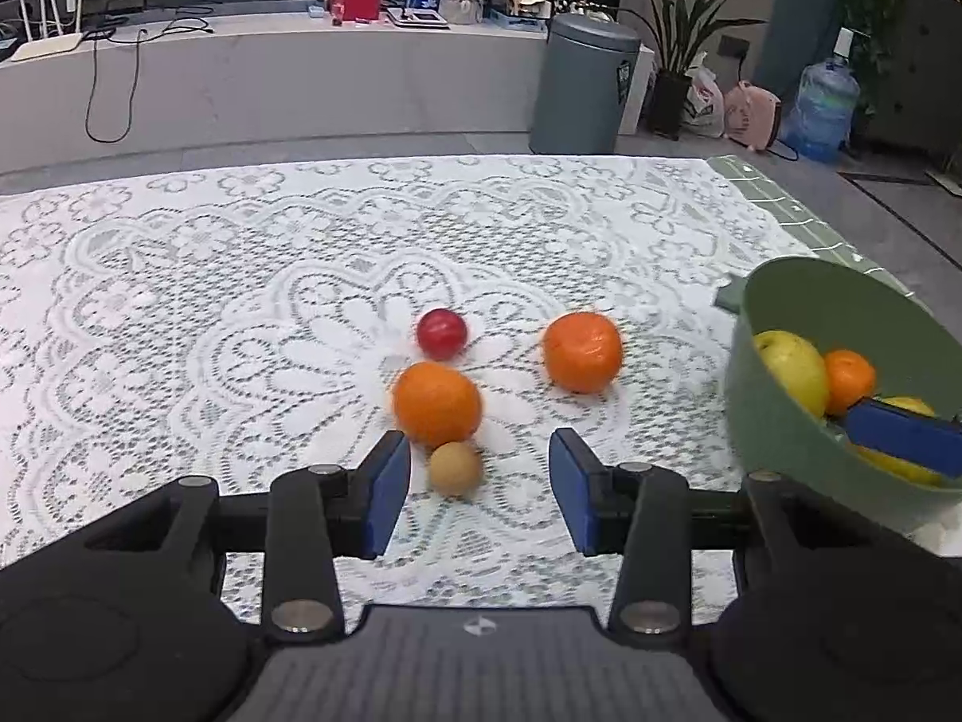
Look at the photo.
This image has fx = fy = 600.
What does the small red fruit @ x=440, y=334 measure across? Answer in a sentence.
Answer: A grasp on the small red fruit @ x=440, y=334 requires a jaw opening of about 3.0 cm.
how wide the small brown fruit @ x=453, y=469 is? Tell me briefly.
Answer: Edge to edge, the small brown fruit @ x=453, y=469 spans 2.6 cm.
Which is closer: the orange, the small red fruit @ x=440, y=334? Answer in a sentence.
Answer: When the orange and the small red fruit @ x=440, y=334 are compared by distance to the camera, the closer is the orange.
